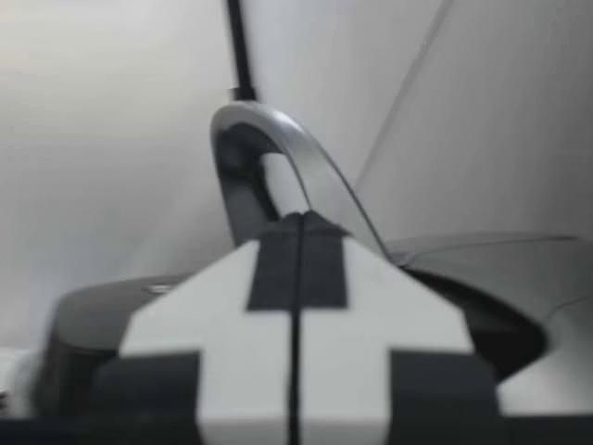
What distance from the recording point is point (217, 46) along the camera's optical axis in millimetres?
753

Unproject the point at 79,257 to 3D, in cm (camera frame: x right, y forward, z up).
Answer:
(-31.2, 85.7, -3.8)

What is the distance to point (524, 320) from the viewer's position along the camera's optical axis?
8.29 inches

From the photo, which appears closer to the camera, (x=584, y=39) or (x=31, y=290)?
(x=584, y=39)

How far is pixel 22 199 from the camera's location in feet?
2.733

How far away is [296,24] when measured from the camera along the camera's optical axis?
0.620 meters

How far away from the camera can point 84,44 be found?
76.0 cm

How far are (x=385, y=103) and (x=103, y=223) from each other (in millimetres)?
484

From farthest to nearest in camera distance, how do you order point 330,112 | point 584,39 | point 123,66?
point 123,66 > point 330,112 > point 584,39

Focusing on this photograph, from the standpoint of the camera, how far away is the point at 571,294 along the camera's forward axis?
228 mm

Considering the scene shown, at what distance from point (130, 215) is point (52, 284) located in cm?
16.9

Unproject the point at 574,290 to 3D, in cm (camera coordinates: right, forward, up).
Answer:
(11.1, 23.3, -2.4)

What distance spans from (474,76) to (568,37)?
0.077 metres

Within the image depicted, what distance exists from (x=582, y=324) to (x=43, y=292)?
831mm

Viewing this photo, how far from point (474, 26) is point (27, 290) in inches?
29.20

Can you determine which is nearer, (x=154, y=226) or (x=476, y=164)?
(x=476, y=164)

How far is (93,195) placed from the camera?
2.701 ft

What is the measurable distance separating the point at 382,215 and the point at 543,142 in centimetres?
20.3

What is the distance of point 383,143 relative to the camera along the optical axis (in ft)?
1.761

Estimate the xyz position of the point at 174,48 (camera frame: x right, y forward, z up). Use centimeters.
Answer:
(-15.3, 75.7, 23.4)

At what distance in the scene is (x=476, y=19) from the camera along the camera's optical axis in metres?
0.411

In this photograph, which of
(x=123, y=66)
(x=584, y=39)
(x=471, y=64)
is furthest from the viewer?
(x=123, y=66)

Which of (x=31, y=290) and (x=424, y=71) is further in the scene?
(x=31, y=290)
